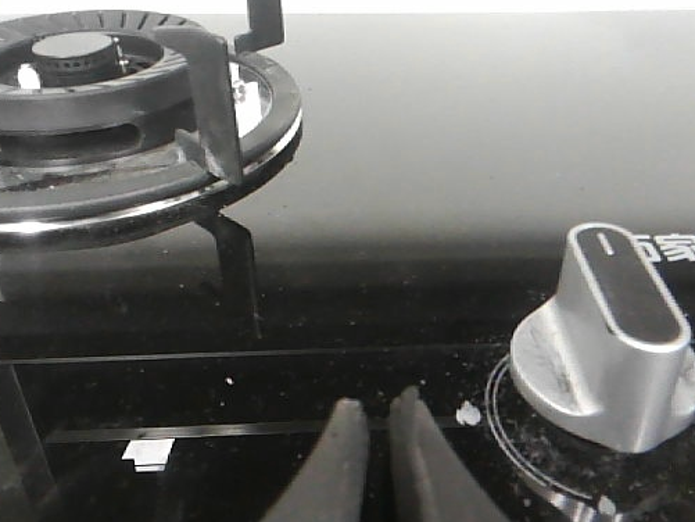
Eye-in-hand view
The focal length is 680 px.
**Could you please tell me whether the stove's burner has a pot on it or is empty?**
It looks empty, with no pot visible.

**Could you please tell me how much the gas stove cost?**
I'm afraid the photo can't tell me what the stove cost.

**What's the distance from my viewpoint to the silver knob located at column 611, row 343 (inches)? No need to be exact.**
5

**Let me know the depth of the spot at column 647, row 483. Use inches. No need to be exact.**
6

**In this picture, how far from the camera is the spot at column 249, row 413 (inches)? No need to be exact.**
7

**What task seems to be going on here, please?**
The gripper seems to be working at a gas stove, perhaps to turn its knob or clean it, though the photo doesn't make clear which.

